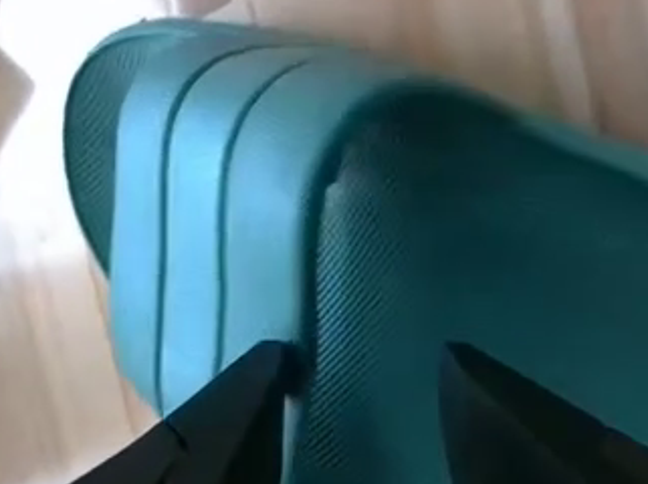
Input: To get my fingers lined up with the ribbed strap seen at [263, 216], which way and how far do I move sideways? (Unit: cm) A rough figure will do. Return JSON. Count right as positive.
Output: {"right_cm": -2}
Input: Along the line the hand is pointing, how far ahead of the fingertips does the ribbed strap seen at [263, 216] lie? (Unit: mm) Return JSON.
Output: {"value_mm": 8}
